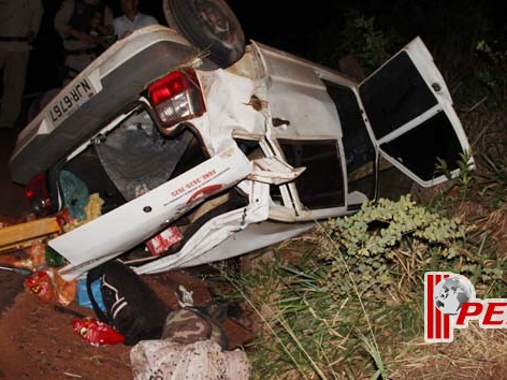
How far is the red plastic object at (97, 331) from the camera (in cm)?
425.8
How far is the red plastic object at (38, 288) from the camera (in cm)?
446.9
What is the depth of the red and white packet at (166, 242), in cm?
452.3
